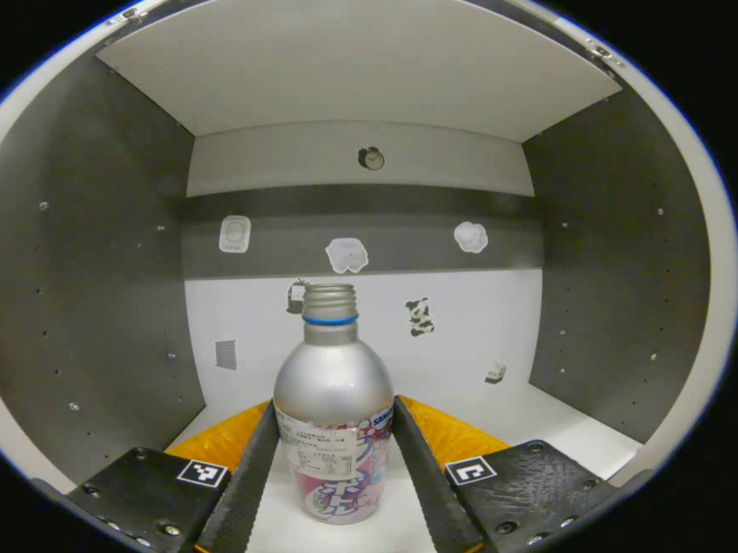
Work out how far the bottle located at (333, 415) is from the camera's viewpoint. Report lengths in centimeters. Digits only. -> 10.1
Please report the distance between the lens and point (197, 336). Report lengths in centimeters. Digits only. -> 27.6
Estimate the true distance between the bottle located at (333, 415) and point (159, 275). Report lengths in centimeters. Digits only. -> 24.7
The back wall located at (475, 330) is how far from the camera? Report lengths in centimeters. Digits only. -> 32.0
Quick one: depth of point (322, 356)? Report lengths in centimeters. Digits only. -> 11.4
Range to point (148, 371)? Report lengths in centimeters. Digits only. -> 17.7
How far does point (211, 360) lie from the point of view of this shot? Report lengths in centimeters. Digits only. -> 27.9
